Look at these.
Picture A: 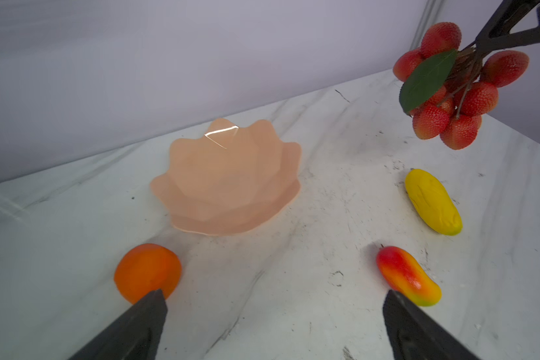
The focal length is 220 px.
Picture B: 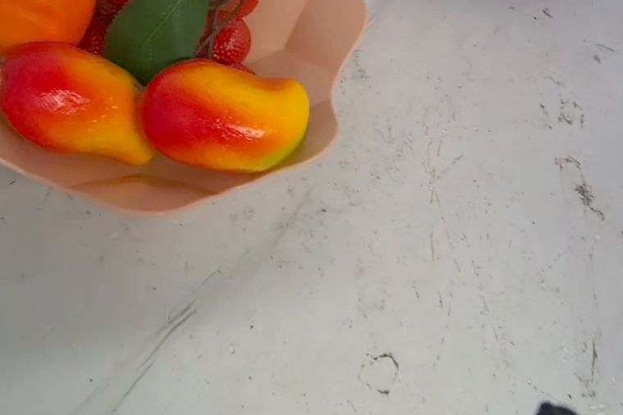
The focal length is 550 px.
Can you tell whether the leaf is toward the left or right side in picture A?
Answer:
right
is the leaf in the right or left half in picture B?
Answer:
left
